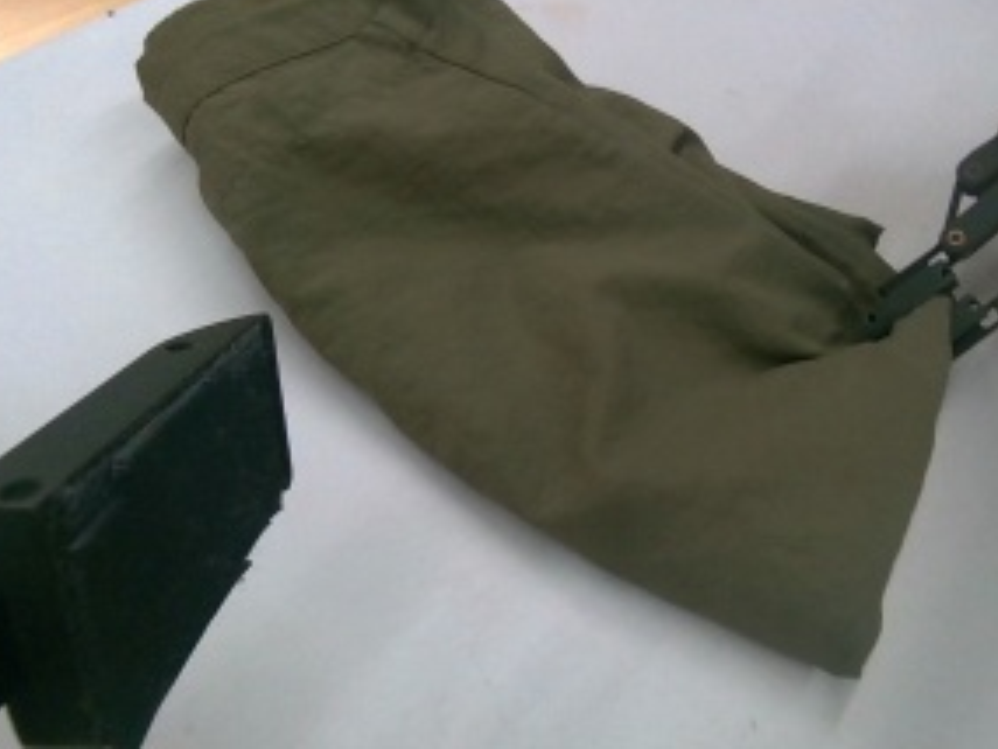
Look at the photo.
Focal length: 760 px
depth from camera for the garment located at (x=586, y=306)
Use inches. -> Maybe 9.2in.
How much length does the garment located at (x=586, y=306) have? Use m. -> 0.280m, roughly.
